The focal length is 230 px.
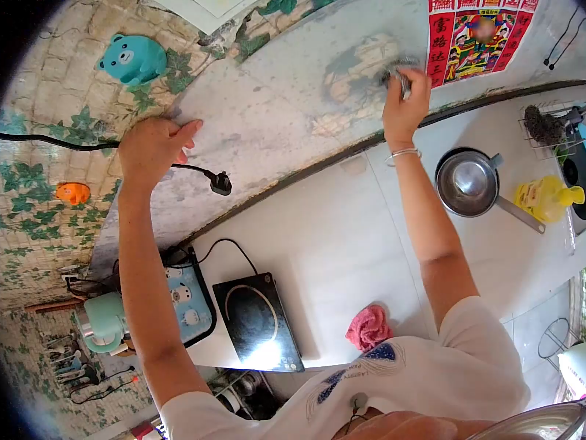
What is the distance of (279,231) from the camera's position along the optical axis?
712 millimetres

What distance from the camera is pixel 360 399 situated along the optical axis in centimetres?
20.5

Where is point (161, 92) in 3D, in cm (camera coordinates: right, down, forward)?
(-15.3, -14.4, 19.3)

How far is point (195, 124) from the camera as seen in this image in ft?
0.87

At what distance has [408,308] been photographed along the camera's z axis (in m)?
0.53

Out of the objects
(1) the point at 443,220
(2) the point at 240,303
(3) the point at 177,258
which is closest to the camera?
(1) the point at 443,220

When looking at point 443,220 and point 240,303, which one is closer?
point 443,220

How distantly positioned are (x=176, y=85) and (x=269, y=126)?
0.19m

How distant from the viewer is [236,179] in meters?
0.51

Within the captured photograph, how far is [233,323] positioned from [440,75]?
37.02 inches

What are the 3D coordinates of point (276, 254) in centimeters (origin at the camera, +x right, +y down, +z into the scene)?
(-5.2, 11.0, 72.0)

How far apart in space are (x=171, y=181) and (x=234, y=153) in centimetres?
14.0

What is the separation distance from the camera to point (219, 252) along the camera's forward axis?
868 millimetres

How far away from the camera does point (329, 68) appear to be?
0.822 feet

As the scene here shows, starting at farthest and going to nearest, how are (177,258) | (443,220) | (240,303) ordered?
1. (177,258)
2. (240,303)
3. (443,220)

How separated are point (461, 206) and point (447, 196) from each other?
0.135 feet

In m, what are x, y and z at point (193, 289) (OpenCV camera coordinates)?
(-0.420, 0.276, 0.840)

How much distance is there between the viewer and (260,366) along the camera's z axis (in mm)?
701

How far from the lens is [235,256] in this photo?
85.3cm

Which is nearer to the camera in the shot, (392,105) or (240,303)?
(392,105)

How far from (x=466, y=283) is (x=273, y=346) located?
626 millimetres

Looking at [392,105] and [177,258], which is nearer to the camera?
[392,105]

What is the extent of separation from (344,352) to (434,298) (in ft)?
1.52
